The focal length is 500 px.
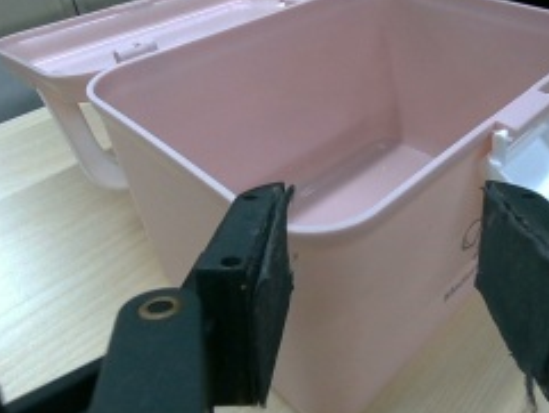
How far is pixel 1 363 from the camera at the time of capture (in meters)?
0.278

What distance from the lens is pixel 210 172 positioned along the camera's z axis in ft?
0.992

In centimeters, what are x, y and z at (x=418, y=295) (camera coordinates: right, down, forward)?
(6.0, 3.7, 20.0)

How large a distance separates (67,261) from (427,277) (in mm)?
232

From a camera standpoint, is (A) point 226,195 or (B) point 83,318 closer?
(A) point 226,195

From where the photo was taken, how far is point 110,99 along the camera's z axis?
9.46 inches

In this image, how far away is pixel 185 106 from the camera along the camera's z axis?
27.1cm

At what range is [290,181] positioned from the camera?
0.349 m

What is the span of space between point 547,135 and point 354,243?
10.5 centimetres

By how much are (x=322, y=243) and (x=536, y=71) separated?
20.8 centimetres

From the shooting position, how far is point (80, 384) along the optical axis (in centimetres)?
7.1

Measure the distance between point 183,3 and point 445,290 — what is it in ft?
1.015

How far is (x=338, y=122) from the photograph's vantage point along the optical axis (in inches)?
13.97

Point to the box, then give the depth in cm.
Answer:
(365, 106), 36.6 cm

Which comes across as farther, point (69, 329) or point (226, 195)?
point (69, 329)

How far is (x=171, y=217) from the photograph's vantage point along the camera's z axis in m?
0.218

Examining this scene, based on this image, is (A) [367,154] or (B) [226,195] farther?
(A) [367,154]

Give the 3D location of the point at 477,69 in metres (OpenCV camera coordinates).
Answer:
(0.131, -0.089, 0.302)
